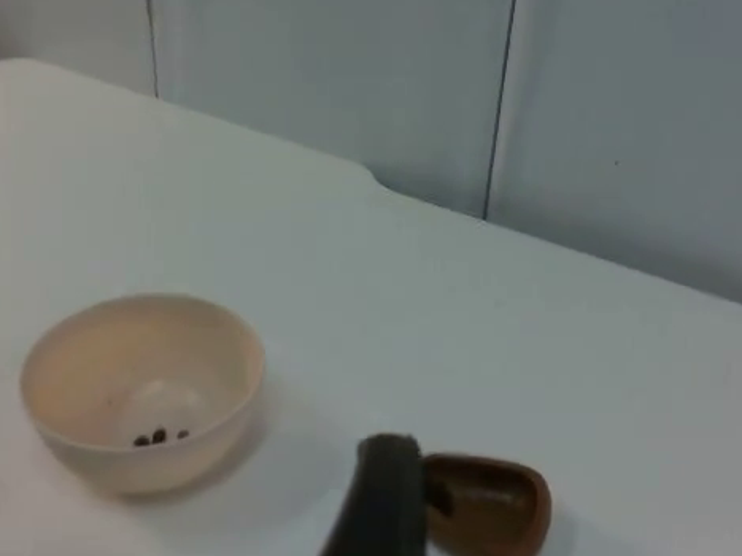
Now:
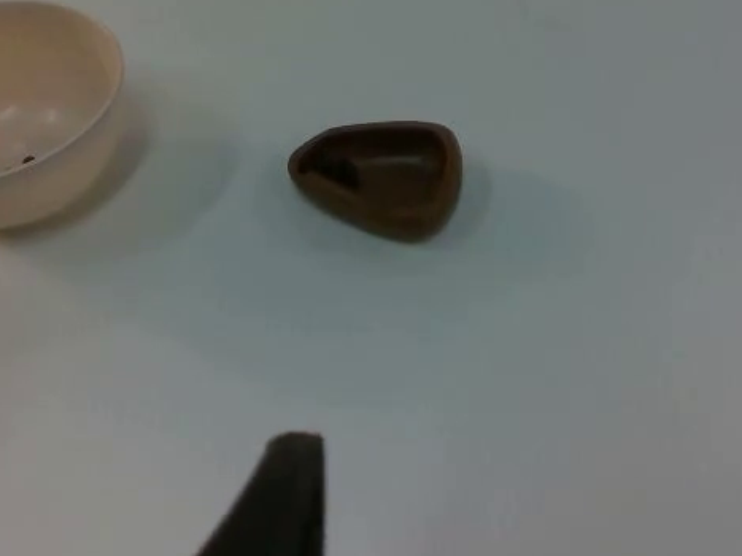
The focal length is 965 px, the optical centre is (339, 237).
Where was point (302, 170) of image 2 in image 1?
hidden
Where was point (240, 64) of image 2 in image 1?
[358, 377]
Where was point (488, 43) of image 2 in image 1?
[584, 398]
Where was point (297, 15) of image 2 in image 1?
[414, 341]
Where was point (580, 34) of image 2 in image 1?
[670, 405]
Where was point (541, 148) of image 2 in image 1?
[625, 508]
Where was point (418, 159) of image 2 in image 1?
[510, 498]
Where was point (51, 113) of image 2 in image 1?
[189, 394]
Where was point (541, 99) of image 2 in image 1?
[628, 460]
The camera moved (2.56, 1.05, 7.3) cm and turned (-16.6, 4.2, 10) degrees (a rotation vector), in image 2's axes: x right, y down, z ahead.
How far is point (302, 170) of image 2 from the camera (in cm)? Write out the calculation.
In image 1: hidden, so can't triangulate
Estimated depth: about 52.7 cm
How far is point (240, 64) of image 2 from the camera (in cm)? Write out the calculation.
In image 1: (358, 377)
Lens distortion: small
Corrected for the turn = (358, 377) rotated by (16.6, -4.2, -10) degrees = (287, 98)
Parallax in x = 287 - 240 = 47 px
Pixels from centre = 287 - 339 = -52 px
Depth = (focal length * move right - pixels from centre * move ahead) / parallax = (965 * 2.56 - (-52) * 7.3) / 47 = (2470.4 - (-379.6)) / 47 = 2850 / 47 = 60.6 cm
